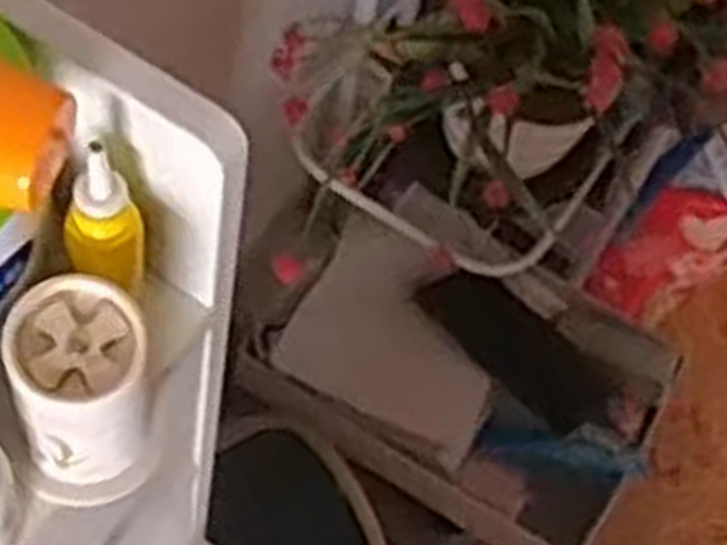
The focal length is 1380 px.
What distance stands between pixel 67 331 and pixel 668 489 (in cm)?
132.4

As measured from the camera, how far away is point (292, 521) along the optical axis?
1.125m

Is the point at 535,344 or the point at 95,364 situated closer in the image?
the point at 95,364

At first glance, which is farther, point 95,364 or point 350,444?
point 350,444

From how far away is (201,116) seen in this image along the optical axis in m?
0.376

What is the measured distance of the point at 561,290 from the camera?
1224 mm

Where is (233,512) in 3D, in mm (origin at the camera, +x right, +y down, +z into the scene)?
(-105, 193, 1109)

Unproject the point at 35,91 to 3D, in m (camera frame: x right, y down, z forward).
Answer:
(-0.085, -0.047, 0.352)

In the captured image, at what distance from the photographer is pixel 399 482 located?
1.229 meters

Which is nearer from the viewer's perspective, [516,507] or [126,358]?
[126,358]

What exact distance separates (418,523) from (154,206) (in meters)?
0.889

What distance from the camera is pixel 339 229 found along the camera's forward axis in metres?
1.178

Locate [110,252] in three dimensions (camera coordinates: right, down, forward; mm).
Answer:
(-73, -6, 398)

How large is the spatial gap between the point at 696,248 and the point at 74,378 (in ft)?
3.802

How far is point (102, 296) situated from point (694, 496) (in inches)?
52.62

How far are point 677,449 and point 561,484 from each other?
483 mm

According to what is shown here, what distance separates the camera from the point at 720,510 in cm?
161.9

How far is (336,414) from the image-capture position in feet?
3.805

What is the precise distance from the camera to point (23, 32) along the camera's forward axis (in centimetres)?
38.1

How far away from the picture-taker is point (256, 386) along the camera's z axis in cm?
113.8

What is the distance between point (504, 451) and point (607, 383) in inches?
4.17
